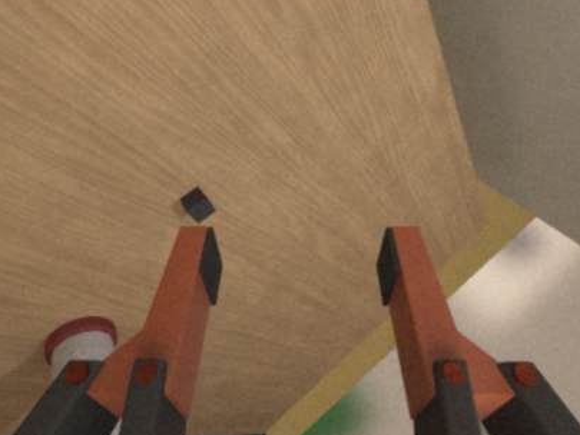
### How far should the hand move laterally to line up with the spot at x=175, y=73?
I'd say 12.9 centimeters left.

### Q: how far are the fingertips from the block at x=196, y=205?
Around 37.2 centimeters to the block at x=196, y=205.

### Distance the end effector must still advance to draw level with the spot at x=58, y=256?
Approx. 18.5 centimeters.

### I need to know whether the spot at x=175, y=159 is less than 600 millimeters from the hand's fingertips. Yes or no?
Yes

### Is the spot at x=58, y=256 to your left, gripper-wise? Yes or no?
Yes

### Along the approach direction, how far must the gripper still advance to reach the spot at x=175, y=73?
Roughly 29.2 centimeters.

